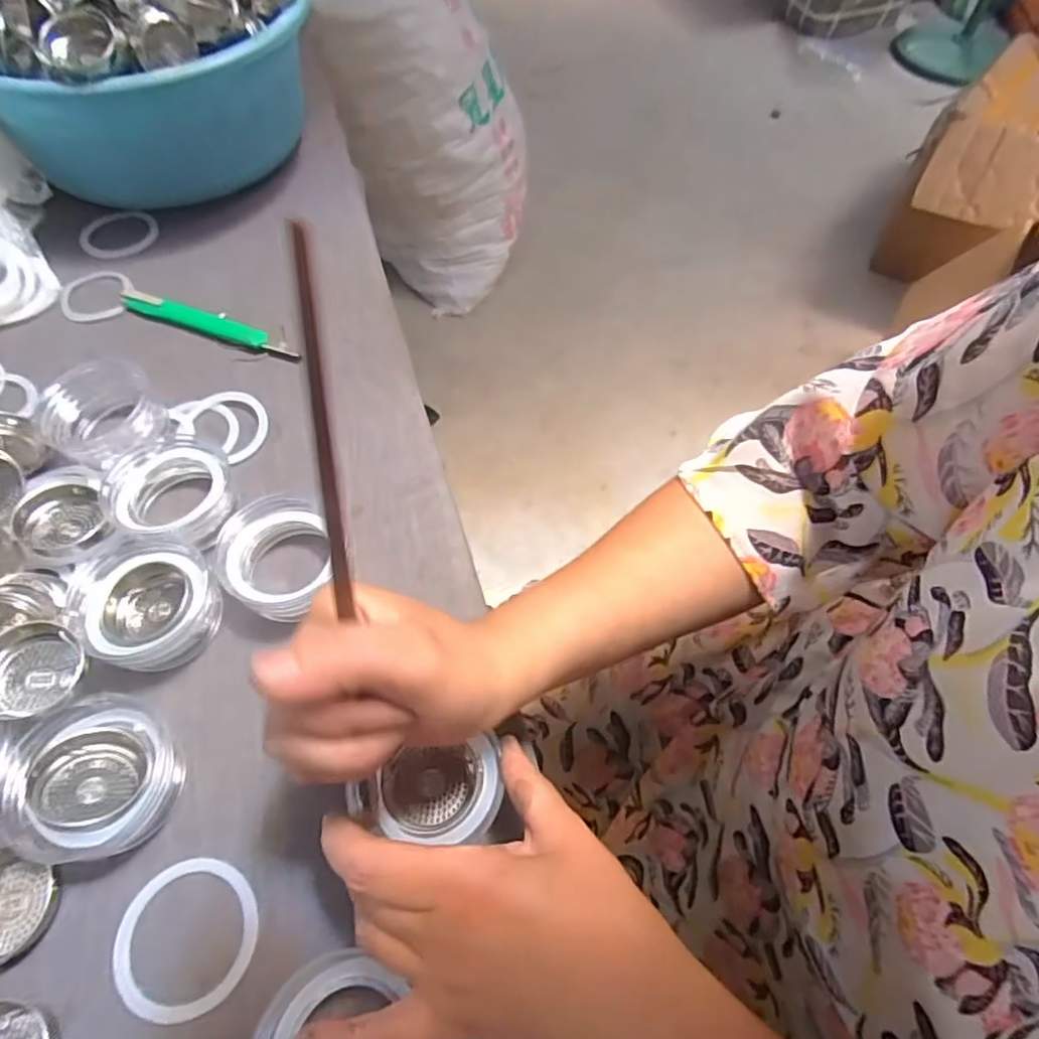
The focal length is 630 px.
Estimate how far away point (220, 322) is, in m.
0.45
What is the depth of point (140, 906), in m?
0.27
